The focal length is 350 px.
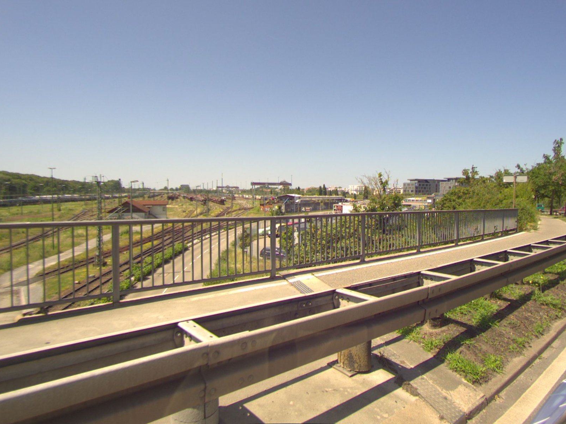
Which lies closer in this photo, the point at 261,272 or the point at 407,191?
the point at 407,191

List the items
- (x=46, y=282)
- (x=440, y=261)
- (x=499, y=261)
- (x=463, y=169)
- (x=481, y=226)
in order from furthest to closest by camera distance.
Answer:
(x=463, y=169)
(x=46, y=282)
(x=481, y=226)
(x=440, y=261)
(x=499, y=261)

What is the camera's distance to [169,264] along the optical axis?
152 feet

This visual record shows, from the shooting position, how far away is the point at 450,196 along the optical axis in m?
47.7

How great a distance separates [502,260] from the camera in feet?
14.5

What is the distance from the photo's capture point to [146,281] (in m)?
37.4

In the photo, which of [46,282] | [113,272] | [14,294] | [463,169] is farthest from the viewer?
[463,169]

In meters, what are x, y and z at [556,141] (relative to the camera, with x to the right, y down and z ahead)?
(37.53, -9.28, 47.04)

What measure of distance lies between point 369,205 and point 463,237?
7.82 meters

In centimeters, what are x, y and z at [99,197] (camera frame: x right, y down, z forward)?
(-2335, -178, 4548)

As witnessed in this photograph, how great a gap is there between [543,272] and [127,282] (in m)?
33.9

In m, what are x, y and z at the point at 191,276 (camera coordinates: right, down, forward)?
(-10.16, 6.99, 39.68)

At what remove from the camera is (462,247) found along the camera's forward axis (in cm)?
963

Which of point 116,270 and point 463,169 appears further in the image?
point 463,169

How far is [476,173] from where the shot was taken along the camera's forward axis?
154 ft

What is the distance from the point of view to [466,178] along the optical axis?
47167 mm

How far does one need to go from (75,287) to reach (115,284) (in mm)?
3796

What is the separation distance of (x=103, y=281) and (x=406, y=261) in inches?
1531

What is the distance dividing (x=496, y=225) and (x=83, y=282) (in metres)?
39.4

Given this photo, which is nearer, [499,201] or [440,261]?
[440,261]

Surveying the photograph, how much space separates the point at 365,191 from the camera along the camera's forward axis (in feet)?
60.9

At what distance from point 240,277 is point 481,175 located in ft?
114

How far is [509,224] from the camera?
14048mm
